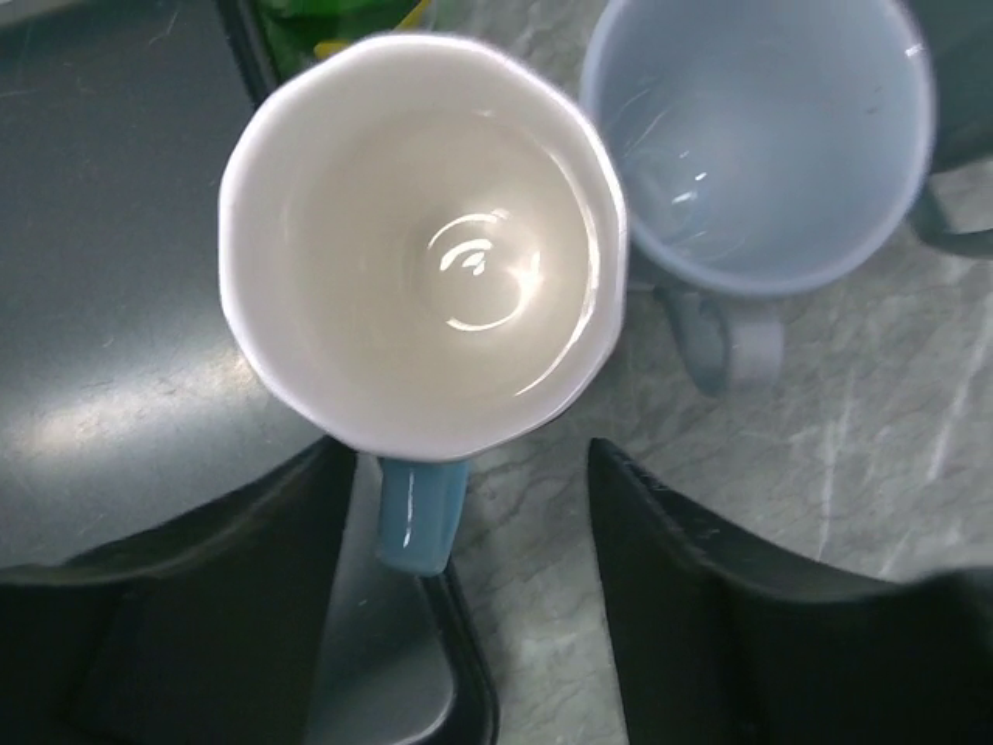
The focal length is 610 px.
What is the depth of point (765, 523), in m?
0.24
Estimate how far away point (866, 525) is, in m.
0.25
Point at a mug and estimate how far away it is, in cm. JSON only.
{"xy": [432, 349], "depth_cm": 13.5}
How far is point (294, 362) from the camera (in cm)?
12.0
